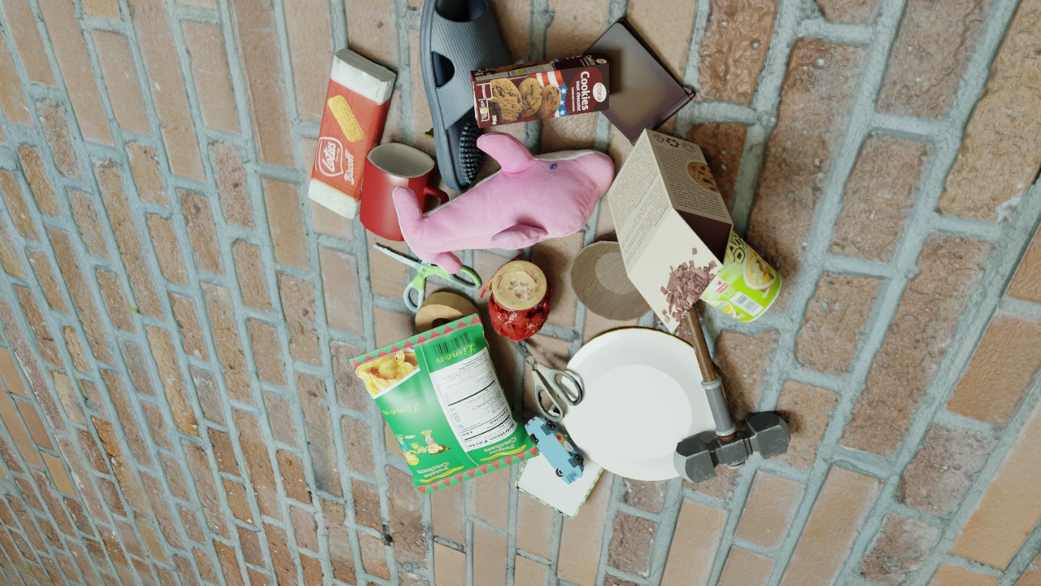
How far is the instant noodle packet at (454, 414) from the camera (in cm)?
108.8
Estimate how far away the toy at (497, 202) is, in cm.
86.6
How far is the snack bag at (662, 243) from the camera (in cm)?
77.2
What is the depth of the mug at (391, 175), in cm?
96.3
